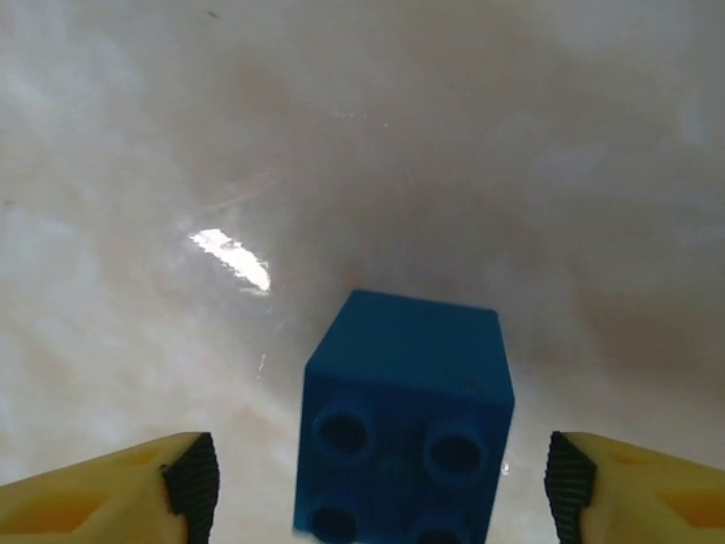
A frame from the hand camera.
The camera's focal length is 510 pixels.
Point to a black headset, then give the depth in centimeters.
I can't see the black headset here.
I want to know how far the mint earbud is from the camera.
I'd need a view that shows the mint earbud, and this one doesn't.
Find the blue lego and give the pixel.
(408, 427)
